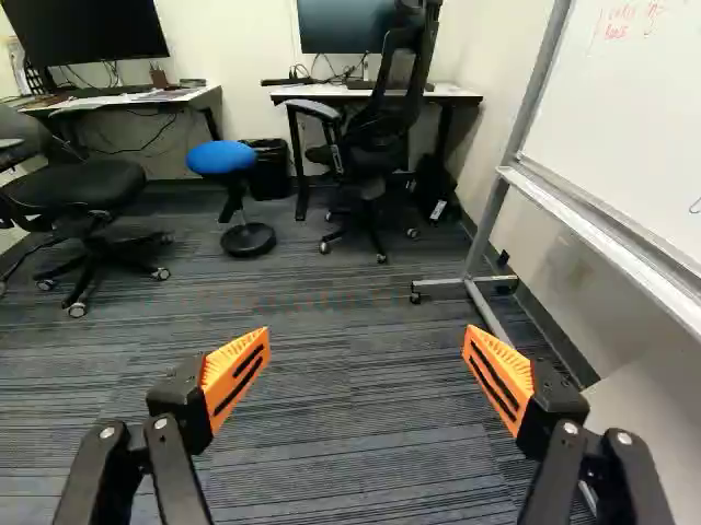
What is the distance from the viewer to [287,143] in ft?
6.70

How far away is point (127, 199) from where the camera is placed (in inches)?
44.48

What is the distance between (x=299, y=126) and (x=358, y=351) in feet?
5.76

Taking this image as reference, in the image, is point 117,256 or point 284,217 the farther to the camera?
point 284,217

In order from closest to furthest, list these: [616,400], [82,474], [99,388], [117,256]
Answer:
[82,474] → [616,400] → [99,388] → [117,256]

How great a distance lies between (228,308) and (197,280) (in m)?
0.32

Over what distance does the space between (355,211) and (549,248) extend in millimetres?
1189

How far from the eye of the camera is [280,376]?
1.02 m

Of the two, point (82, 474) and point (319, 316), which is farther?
point (319, 316)

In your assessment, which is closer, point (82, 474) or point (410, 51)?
point (82, 474)

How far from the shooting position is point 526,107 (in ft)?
2.63

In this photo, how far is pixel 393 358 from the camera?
109.6cm

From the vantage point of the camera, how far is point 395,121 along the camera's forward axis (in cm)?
119.2

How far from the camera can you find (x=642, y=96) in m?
0.51

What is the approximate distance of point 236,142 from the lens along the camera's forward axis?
1332mm

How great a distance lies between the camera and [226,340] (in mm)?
1140

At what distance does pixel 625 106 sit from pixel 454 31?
5.769ft

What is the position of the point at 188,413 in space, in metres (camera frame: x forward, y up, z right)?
(0.109, -0.060, -0.073)

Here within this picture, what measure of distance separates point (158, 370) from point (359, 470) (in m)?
0.87

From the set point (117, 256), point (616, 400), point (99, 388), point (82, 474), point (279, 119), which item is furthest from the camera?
point (279, 119)

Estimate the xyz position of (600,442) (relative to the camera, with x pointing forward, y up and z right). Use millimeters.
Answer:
(100, -67, 96)

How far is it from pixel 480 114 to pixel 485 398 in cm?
164.9

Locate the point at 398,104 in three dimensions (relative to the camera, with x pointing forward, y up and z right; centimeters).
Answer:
(116.2, 76.3, 17.2)
